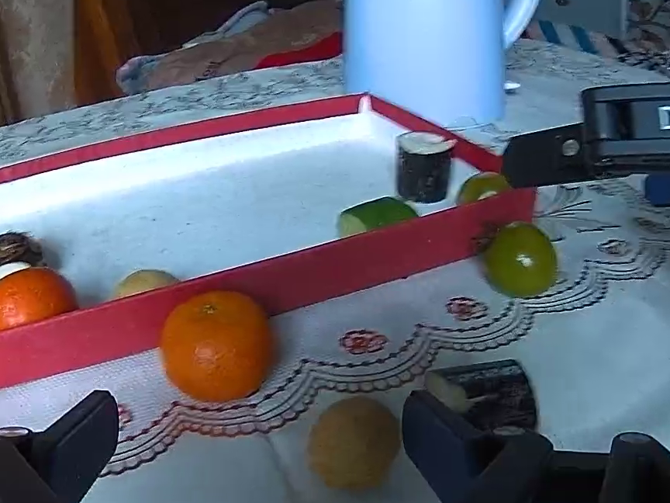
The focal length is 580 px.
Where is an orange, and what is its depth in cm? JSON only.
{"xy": [217, 345], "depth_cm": 19.9}
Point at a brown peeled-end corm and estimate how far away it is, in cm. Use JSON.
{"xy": [10, 247], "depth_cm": 28.0}
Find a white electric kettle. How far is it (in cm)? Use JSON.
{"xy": [428, 26], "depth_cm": 42.7}
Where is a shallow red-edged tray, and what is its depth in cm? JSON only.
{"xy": [264, 188], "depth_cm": 36.7}
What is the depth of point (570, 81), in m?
0.58
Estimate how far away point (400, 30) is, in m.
0.43
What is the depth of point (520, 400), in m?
0.16
